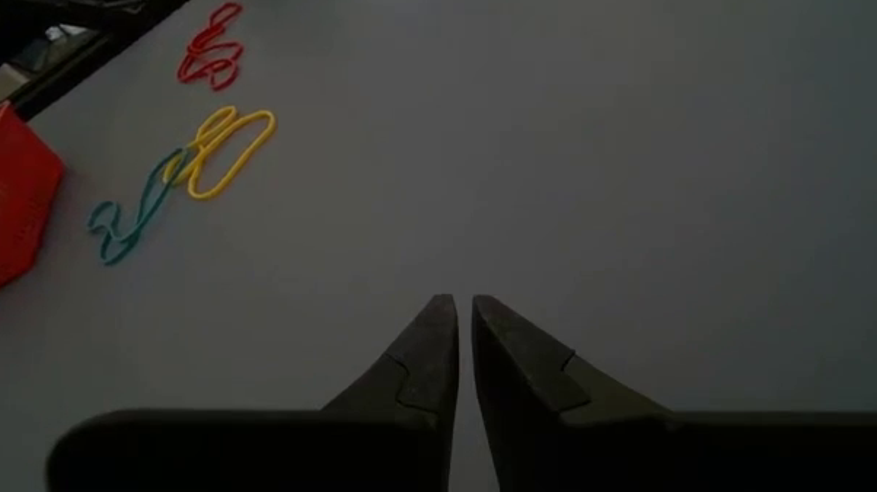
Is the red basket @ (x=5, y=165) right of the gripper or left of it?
It's left for the red basket @ (x=5, y=165).
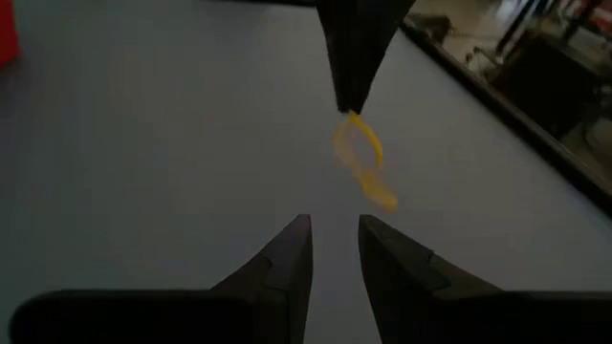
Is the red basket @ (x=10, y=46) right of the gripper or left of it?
It's left for the red basket @ (x=10, y=46).
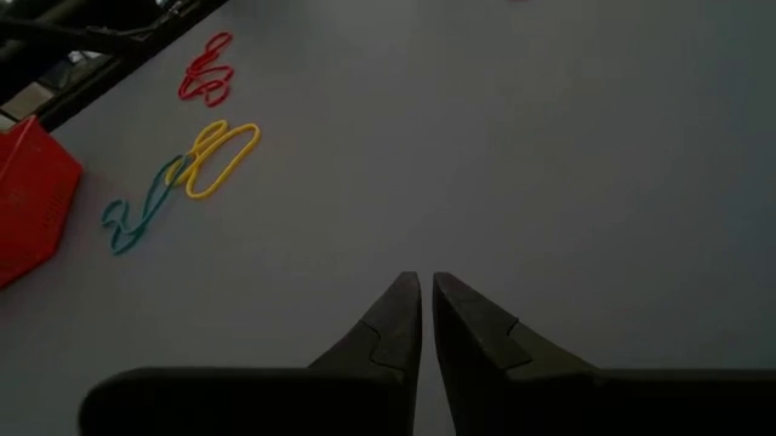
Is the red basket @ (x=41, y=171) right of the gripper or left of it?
It's left for the red basket @ (x=41, y=171).
